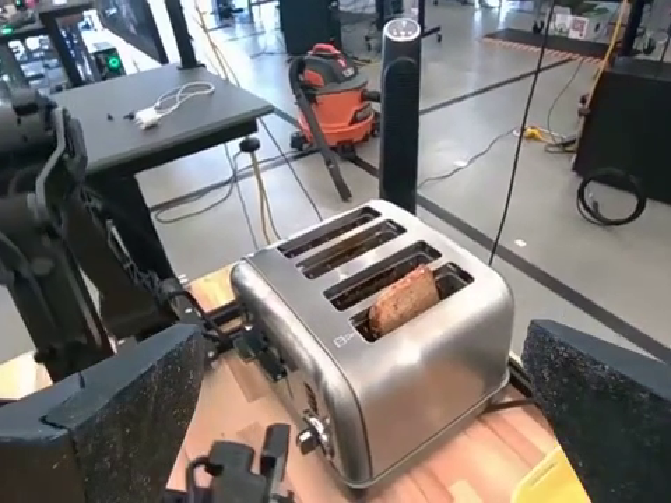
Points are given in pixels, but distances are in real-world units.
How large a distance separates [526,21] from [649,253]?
3.755m

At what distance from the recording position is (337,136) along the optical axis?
9.299ft

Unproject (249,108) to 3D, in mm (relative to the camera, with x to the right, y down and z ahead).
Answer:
(-197, -328, 1037)

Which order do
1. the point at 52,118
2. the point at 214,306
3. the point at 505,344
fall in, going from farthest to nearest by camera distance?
the point at 214,306, the point at 505,344, the point at 52,118

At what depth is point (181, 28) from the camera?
4.163 feet

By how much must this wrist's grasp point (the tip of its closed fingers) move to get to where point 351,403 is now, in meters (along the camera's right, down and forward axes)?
(0.006, 0.115, 0.291)

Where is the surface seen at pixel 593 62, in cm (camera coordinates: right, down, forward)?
(215.3, -158.1, 381.2)

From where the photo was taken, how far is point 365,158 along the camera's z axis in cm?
288.8

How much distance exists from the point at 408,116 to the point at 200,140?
0.821 meters

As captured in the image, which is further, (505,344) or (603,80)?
(603,80)

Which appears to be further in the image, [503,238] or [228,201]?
[228,201]

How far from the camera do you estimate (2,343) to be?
6.185 feet

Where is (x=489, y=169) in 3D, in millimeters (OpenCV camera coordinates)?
(890, -471, 2634)

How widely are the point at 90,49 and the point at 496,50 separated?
3555 millimetres

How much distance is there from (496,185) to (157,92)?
1.884 metres

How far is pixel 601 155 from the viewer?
2270 millimetres

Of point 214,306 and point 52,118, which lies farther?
point 214,306

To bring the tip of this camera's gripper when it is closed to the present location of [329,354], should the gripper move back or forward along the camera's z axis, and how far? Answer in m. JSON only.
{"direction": "forward", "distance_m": 0.308}

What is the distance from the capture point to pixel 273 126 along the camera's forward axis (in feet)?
11.139

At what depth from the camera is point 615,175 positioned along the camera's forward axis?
2.176 metres

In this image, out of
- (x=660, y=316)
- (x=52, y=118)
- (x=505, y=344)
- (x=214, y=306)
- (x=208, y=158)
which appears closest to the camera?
(x=52, y=118)

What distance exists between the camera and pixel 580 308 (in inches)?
69.01

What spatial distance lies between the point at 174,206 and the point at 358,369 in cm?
244.3

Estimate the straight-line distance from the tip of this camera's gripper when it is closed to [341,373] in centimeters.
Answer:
30.9

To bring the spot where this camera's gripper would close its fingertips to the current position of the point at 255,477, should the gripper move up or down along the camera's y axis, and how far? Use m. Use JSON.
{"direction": "down", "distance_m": 0.136}

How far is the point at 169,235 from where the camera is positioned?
2374 mm

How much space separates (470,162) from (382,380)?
99.52 inches
